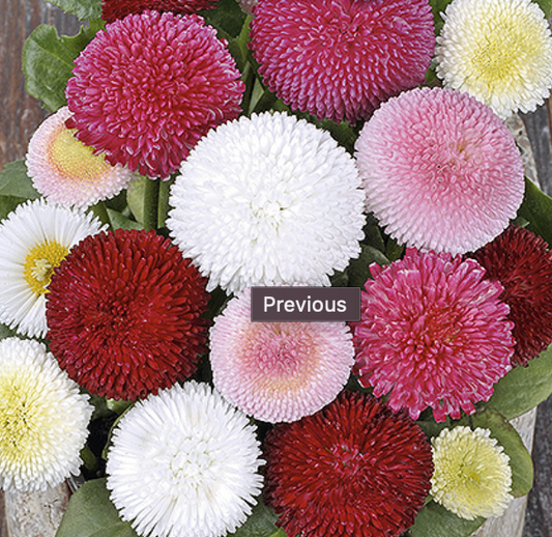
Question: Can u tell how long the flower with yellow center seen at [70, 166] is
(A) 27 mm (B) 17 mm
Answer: A

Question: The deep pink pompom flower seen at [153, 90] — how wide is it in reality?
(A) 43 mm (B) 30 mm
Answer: A

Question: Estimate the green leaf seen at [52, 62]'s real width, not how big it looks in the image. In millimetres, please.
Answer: 21 mm

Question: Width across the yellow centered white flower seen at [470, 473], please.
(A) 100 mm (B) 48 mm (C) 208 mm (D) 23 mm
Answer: D

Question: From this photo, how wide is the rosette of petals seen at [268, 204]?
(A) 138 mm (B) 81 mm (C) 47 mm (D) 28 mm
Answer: C

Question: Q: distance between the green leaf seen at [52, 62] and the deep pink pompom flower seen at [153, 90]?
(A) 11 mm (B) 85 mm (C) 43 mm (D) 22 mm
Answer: B

